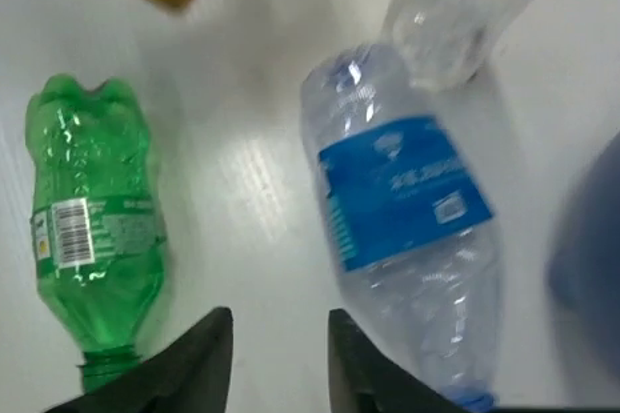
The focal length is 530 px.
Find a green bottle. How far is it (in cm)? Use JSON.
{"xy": [99, 224], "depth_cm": 24.2}
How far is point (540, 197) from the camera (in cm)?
31.5
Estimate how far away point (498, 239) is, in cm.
31.1
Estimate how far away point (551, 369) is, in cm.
30.5
